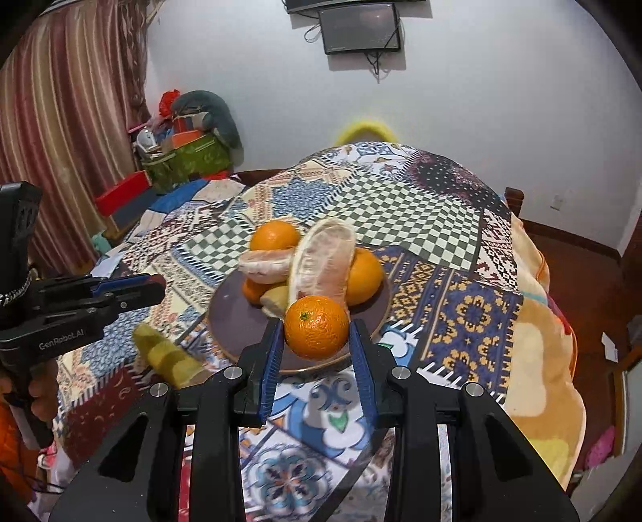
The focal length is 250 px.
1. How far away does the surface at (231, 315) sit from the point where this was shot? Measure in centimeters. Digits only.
25.4
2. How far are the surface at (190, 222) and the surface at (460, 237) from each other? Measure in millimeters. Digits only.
462
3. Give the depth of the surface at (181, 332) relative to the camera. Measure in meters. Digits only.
0.245
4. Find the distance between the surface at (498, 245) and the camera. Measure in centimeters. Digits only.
31.1
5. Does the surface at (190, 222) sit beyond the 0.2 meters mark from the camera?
Yes.
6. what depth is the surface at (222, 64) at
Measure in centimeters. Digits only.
115.4
